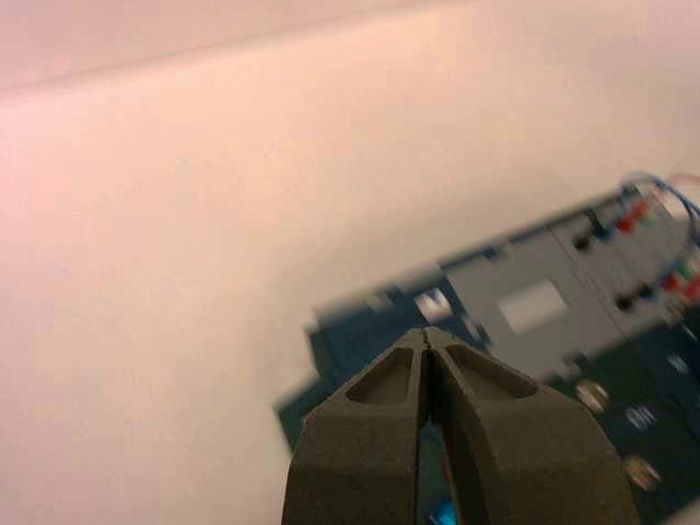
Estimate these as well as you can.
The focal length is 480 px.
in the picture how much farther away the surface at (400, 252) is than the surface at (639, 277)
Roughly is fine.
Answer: 11 cm
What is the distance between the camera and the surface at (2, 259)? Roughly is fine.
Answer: 45 cm
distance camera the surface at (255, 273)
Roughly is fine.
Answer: 45 cm
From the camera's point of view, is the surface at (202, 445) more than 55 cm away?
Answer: no
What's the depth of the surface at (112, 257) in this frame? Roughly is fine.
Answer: 45 cm
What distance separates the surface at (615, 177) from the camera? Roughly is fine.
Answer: 50 cm
